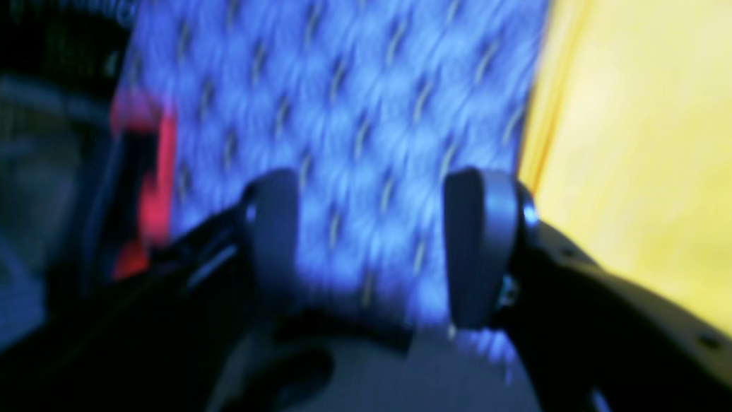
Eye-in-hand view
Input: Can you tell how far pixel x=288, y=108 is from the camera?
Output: 7.3 in
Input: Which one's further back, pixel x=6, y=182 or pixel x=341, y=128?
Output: pixel x=6, y=182
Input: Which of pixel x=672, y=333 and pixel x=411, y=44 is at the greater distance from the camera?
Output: pixel x=411, y=44
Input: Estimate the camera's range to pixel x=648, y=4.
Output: 5.8 in
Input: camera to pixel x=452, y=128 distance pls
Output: 6.6 in
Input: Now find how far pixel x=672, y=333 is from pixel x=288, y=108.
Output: 6.6 in
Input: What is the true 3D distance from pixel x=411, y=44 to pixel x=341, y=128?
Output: 1.9 in
